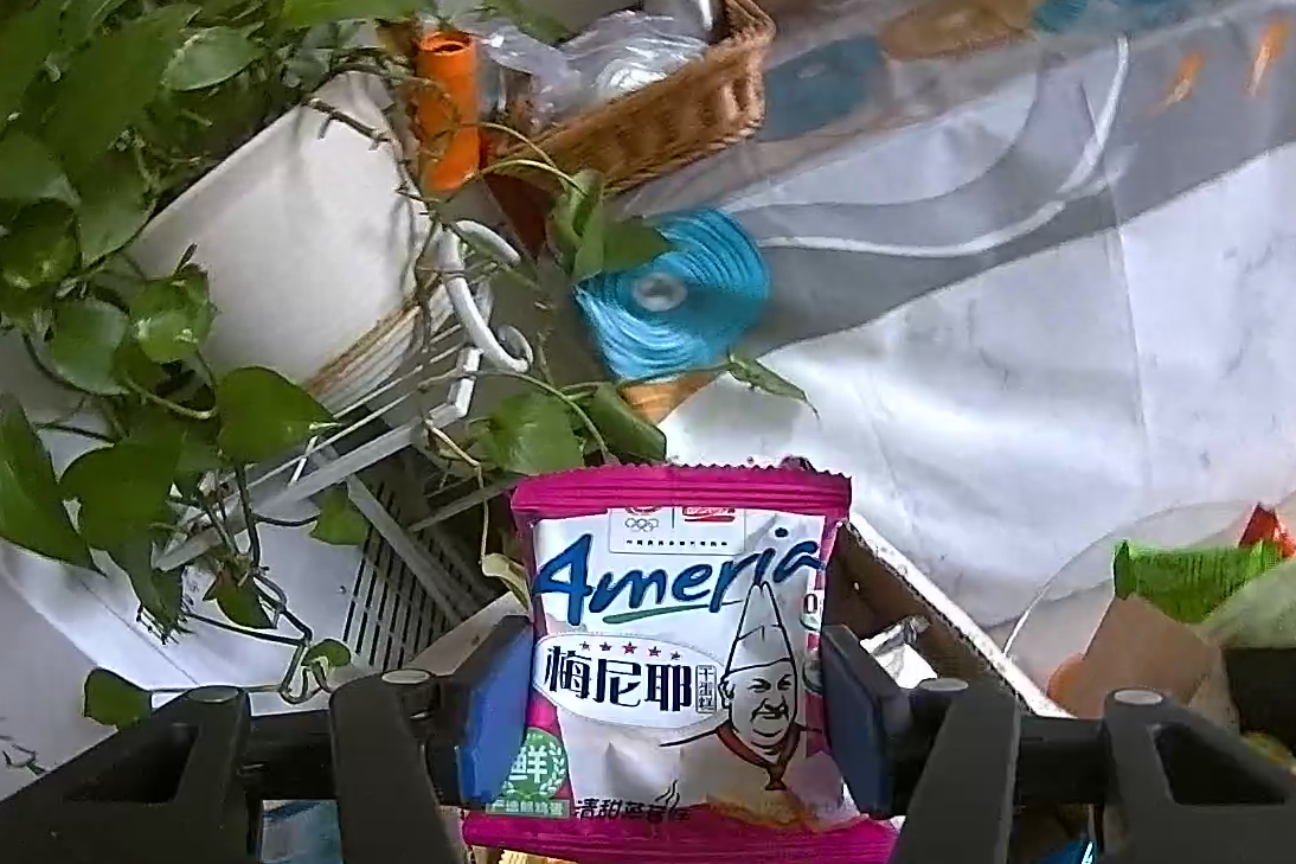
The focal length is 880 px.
Picture a shutter sliding down over the image from the top. Which gets covered first: the magenta-and-white snack packet at pixel [675, 753] or the blue twine spool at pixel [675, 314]?
[A] the blue twine spool [B] the magenta-and-white snack packet
=> [A] the blue twine spool
For a loop over y counting up from 0 in top-left-origin pixel coordinates, which is reached first, the blue twine spool or the magenta-and-white snack packet at pixel [675, 753]?
[A] the magenta-and-white snack packet [B] the blue twine spool
=> [B] the blue twine spool
